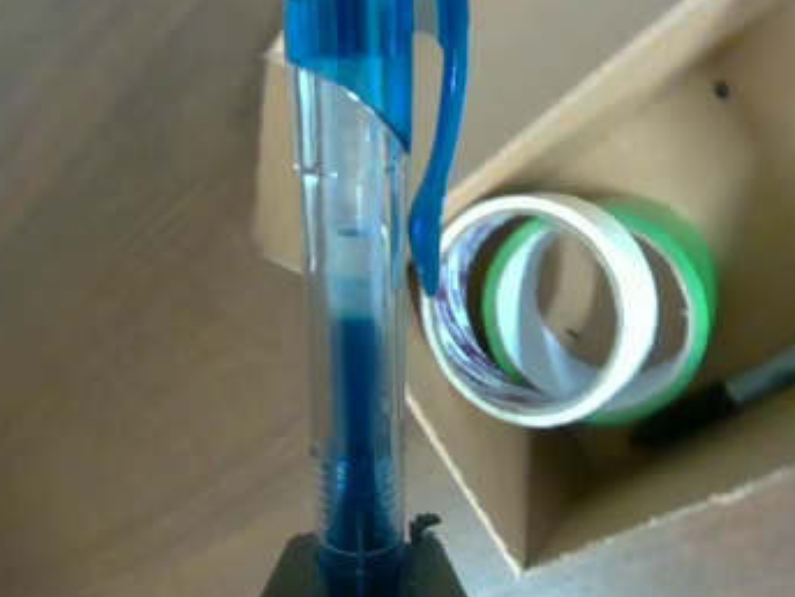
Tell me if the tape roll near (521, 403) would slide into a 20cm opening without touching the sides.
Yes.
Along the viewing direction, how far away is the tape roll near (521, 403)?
Roughly 30.6cm from the viewpoint.
